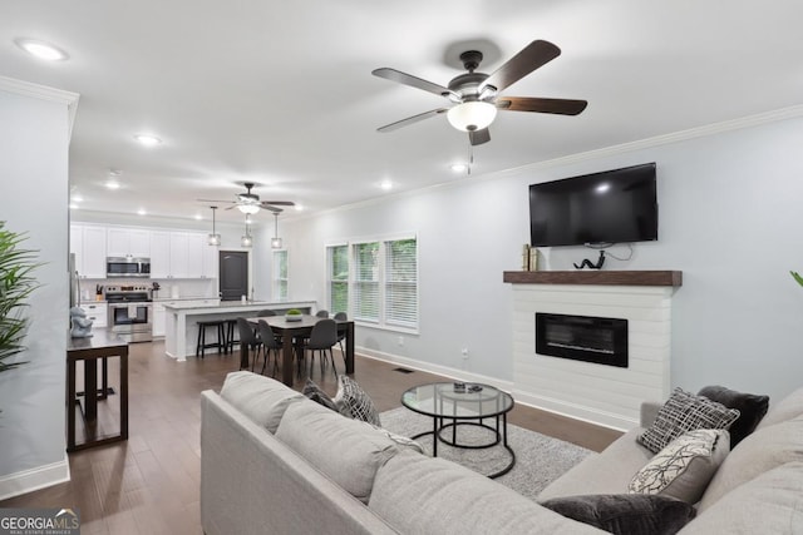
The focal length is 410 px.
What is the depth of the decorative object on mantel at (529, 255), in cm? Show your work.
Opposite edges: (528, 243), (528, 271)
True size ≈ 30.8 cm
Size in pixels = 271 - 243 = 28 px
Depth = focal length * true size / size in pixels = 410 * 30.8 / 28 = 451.0 cm
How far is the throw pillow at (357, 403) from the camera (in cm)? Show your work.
Opposite edges: (339, 377), (381, 425)
True size ≈ 33.9 cm
Size in pixels = sqrt((381 - 339)^2 + (425 - 377)^2) = 64 px
Depth = focal length * true size / size in pixels = 410 * 33.9 / 64 = 217.2 cm
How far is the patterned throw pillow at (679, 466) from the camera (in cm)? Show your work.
Opposite edges: (628, 492), (728, 433)
True size ≈ 42.6 cm
Size in pixels = sqrt((728 - 628)^2 + (492 - 433)^2) = 116 px
Depth = focal length * true size / size in pixels = 410 * 42.6 / 116 = 150.6 cm
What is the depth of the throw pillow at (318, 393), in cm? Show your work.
Opposite edges: (304, 385), (339, 411)
True size ≈ 21.8 cm
Size in pixels = sqrt((339 - 304)^2 + (411 - 385)^2) = 44 px
Depth = focal length * true size / size in pixels = 410 * 21.8 / 44 = 203.1 cm
